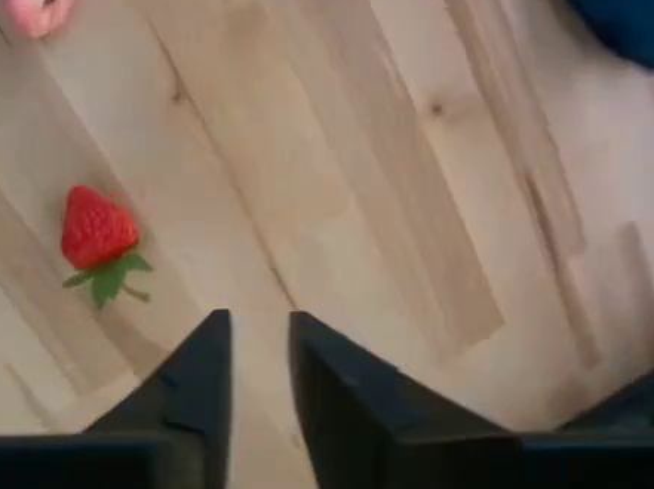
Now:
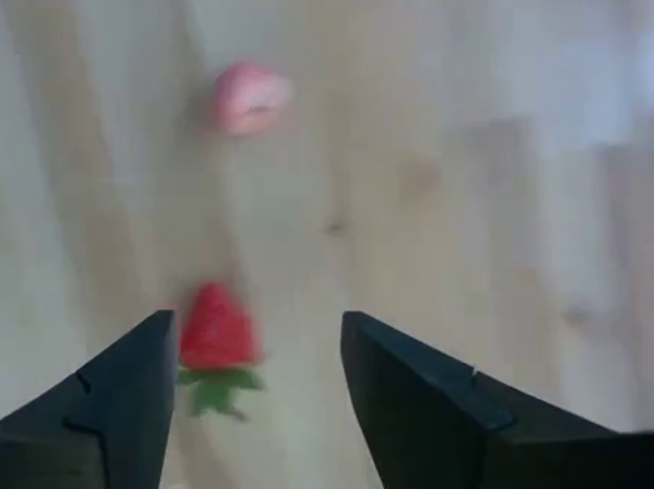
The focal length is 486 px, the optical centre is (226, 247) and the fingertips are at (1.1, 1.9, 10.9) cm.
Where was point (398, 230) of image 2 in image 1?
[238, 81]
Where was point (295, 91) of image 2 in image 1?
out of view
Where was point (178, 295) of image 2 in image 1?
[51, 207]
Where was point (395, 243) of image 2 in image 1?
[239, 94]
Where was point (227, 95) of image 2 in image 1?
out of view
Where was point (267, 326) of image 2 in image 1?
[142, 208]
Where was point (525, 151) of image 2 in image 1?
out of view
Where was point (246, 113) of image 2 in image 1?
[40, 10]
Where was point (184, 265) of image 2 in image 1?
[48, 178]
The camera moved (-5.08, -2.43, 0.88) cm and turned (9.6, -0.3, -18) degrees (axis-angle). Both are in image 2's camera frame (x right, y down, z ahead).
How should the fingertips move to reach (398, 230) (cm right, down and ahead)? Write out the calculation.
Match in image 1: (238, 81)
Lens distortion: small
With the camera's turn undone = (238, 81) rotated by (-9.6, 0.3, 18) degrees = (276, 178)
Parallax in x = 276 - 398 = -122 px
Pixels from centre = 276 - 226 = 50 px
Depth = (focal length × move right - pixels from centre × move ahead) / parallax = (486 × (-5.08) - 50 × 0.88) / (-122) = (-2468.88 - 44) / (-122) = -2512.88 / (-122) = 20.6 cm
Right of the camera = (x - centre x) × depth / focal length = (398 - 226) × 20.6 / 486 = 7.3 cm
Down from the camera = (y - centre y) × depth / focal length = (230 - 247) × 20.6 / 486 = -0.7 cm
From the fingertips = (right, down, depth) - fingertips = (7.3, -0.7, 20.6) - (1.1, 1.9, 10.9) = (6.2, -2.6, 9.7) cm
Is that point where the fingertips would close? no
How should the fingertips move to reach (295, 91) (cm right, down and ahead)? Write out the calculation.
Match in image 1: out of view, so can't triangulate
Estimated depth ≈ 19.9 cm
Right of the camera = (x - centre x) × depth / focal length = (295 - 226) × 19.9 / 486 = 2.8 cm
Down from the camera = (y - centre y) × depth / focal length = (91 - 247) × 19.9 / 486 = -6.4 cm
From the fingertips = (right, down, depth) - fingertips = (2.8, -6.4, 19.9) - (1.1, 1.9, 10.9) = (1.7, -8.3, 9.0) cm
Is that point where the fingertips would close? no
